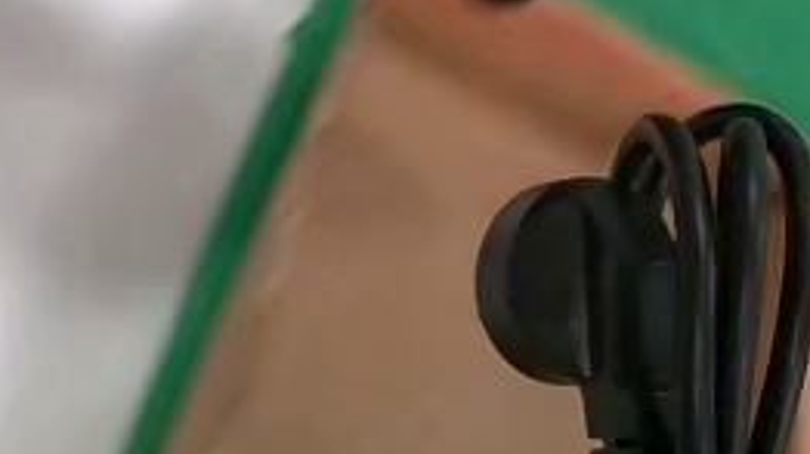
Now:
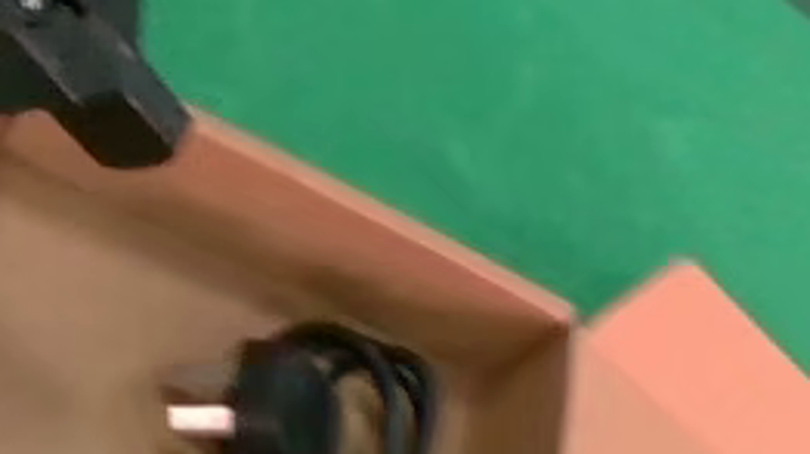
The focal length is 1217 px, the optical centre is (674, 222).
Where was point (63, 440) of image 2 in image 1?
[423, 231]
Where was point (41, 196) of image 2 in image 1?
[400, 42]
